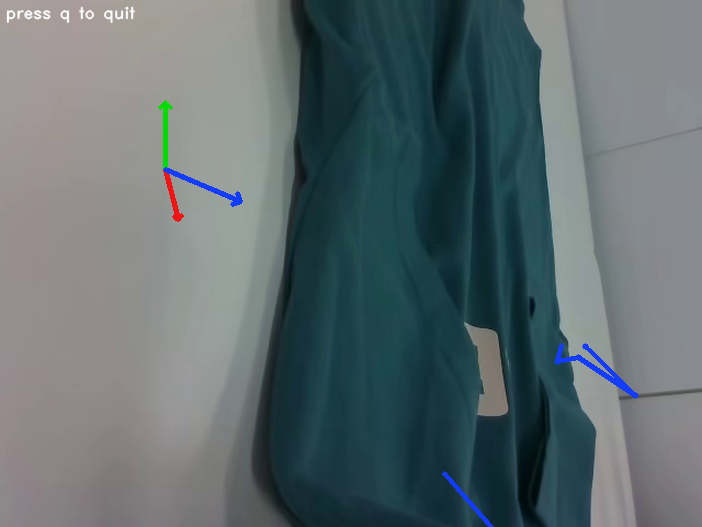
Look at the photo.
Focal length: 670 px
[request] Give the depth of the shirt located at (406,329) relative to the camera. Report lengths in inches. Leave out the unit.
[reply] 11.8
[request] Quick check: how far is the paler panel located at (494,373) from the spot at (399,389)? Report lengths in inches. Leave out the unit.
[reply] 4.6
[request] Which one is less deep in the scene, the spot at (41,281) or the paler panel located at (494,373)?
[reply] spot at (41,281)
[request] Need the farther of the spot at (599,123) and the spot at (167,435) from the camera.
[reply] spot at (599,123)
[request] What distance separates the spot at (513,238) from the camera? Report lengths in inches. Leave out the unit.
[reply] 19.6
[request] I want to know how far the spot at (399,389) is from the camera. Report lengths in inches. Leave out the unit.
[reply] 11.2
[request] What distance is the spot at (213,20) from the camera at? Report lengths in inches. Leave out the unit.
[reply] 8.7
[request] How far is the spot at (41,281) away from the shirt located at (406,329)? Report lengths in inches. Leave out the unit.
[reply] 7.1
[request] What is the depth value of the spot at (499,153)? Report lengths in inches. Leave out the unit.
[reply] 20.5
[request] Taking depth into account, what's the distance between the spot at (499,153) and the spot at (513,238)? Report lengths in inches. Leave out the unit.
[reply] 2.8
